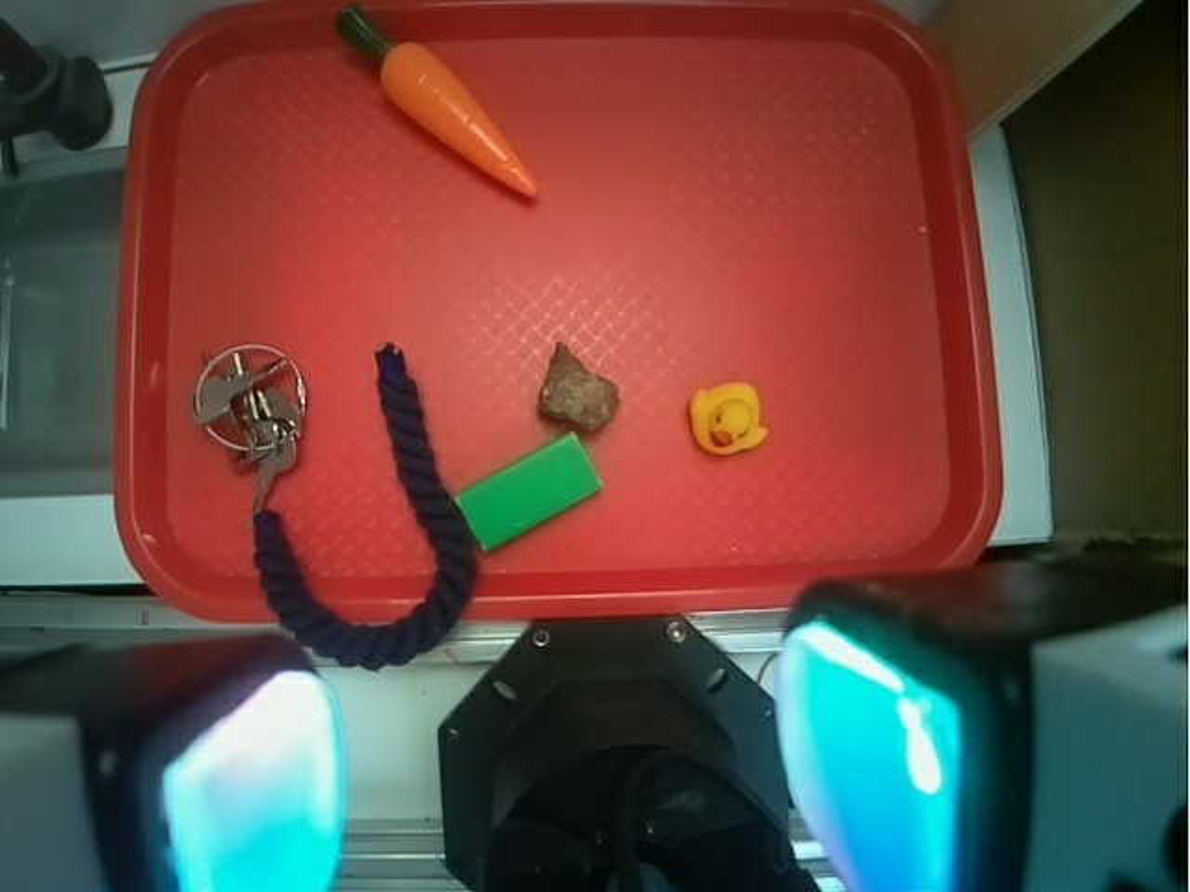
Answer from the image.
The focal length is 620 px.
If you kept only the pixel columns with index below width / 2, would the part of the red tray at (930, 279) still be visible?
no

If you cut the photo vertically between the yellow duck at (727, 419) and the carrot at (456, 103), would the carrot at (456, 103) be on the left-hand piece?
yes

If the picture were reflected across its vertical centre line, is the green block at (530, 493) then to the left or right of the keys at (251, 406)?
left

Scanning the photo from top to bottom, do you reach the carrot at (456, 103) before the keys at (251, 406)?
yes

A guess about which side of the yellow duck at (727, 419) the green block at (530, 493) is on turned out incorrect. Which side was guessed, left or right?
right

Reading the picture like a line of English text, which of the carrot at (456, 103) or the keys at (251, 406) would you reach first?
the keys

